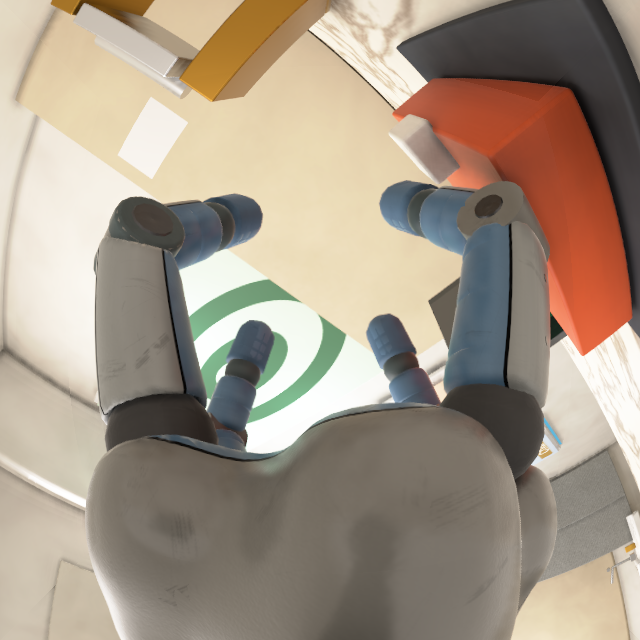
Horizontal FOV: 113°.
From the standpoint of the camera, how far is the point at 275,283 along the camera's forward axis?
816mm

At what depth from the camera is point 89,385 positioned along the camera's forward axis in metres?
1.327

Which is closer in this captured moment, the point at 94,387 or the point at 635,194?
the point at 635,194

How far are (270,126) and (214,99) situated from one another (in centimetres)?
43.5

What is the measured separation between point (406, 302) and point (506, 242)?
32.45 inches

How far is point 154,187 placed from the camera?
0.629 m

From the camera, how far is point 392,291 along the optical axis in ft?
2.749

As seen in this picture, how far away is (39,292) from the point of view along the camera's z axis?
94.8cm

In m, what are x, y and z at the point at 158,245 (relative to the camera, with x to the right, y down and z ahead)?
(-0.039, -0.018, 0.071)

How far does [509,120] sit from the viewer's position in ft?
0.257

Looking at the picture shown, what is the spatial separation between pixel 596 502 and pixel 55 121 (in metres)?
4.402

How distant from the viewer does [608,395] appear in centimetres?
35.7

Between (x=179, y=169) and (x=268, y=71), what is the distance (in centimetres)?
28.3

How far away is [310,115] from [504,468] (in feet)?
2.197

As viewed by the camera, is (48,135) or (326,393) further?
(326,393)

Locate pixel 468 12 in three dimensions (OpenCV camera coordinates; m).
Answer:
(0.065, -0.134, 0.084)

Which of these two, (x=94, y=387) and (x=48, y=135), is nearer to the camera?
(x=48, y=135)

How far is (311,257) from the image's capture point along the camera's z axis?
2.521 ft

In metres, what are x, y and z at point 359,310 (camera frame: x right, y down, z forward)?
(0.108, -0.026, 0.878)

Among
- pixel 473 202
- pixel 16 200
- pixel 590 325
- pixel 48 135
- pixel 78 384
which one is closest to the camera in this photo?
pixel 473 202

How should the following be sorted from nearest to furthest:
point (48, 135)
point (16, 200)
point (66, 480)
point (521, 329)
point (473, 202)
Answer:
point (521, 329), point (473, 202), point (48, 135), point (16, 200), point (66, 480)

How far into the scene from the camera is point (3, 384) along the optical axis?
1.071m

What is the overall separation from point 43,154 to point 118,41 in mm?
875
